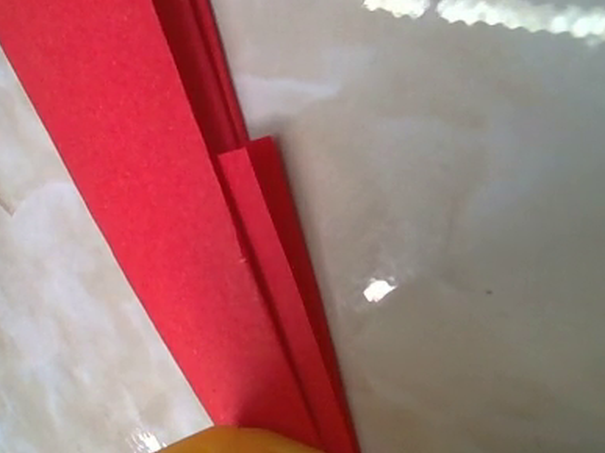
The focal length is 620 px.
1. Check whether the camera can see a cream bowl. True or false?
False.
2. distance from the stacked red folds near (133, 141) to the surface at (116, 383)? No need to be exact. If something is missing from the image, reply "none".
52 mm.
